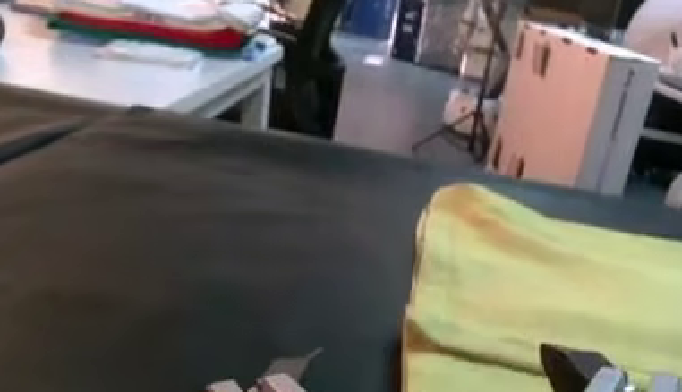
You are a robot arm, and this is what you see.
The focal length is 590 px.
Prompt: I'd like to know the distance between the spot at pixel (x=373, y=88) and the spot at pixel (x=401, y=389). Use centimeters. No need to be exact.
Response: 447

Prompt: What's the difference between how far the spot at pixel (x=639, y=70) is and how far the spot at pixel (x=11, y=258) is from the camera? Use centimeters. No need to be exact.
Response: 77

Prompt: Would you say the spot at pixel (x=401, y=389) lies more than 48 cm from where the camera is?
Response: no

